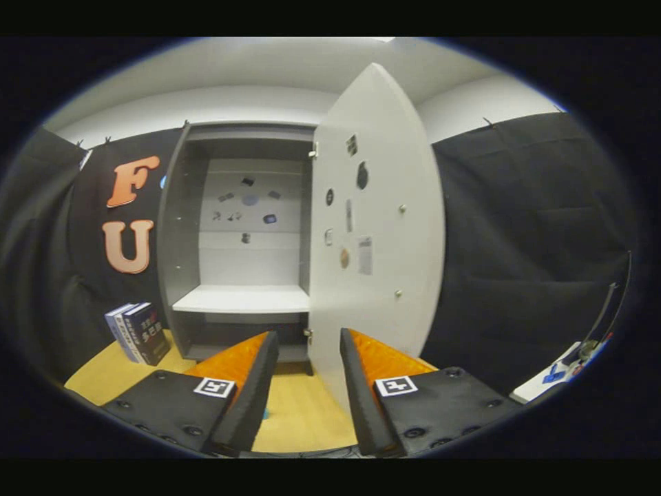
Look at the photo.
Is the surface at x=308, y=129 set back farther from the camera than the cabinet near x=240, y=234? Return a boolean.

false

I want to know how far the white shelf near x=242, y=299 is from the cabinet near x=240, y=234. Tell me briefly.

Approximately 28.2 cm.

what is distance between the surface at x=209, y=316 and the surface at x=221, y=174
Tell me briefly.

Around 61.9 cm, point to point.

